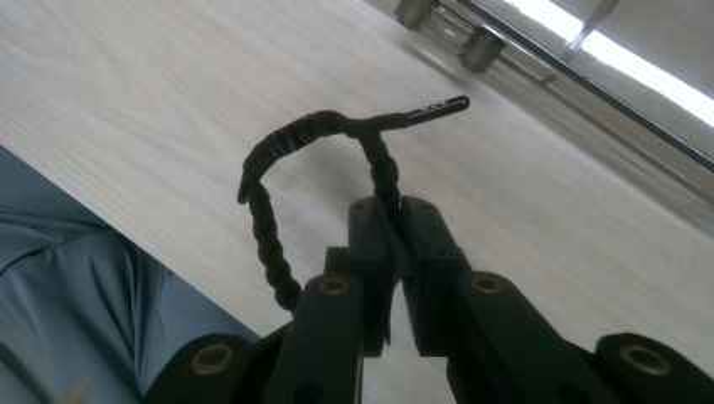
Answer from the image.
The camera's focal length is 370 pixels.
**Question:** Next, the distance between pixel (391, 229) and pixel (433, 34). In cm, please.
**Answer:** Approx. 6.6 cm

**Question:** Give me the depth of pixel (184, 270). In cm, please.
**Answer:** Approx. 17.2 cm

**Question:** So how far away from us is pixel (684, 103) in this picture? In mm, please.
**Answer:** Approx. 118 mm

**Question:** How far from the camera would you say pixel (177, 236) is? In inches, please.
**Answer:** Approx. 6.6 in

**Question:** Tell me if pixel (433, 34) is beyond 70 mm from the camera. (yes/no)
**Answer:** Yes

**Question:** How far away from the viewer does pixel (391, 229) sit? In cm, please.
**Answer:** Approx. 9.1 cm

